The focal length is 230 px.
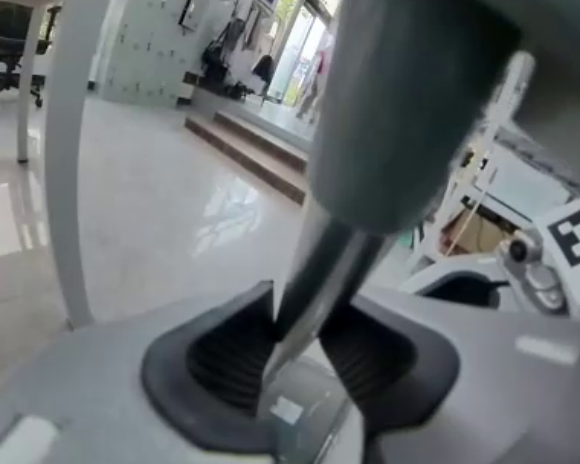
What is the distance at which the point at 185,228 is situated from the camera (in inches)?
36.08

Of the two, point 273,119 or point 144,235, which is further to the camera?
point 273,119

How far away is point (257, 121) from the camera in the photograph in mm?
2181

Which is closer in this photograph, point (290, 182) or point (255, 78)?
point (290, 182)

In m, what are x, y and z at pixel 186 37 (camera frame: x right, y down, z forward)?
(-1.127, -2.008, 1.730)

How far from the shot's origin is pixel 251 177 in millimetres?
1573

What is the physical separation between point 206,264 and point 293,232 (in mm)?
531

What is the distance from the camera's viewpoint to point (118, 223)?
0.754 m

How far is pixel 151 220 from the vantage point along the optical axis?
33.65 inches

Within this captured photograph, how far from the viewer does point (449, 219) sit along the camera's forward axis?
1.164 meters

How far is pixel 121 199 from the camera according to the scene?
852 mm

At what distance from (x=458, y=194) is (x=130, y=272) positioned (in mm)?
1481

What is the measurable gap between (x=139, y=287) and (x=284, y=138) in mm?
1855

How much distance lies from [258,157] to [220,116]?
80.0 cm

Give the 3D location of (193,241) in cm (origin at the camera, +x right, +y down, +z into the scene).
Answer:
(-37.7, 5.0, 87.7)

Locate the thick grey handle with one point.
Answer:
(437, 72)

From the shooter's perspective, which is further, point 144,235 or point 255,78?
point 255,78

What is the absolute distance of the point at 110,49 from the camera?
132.3cm
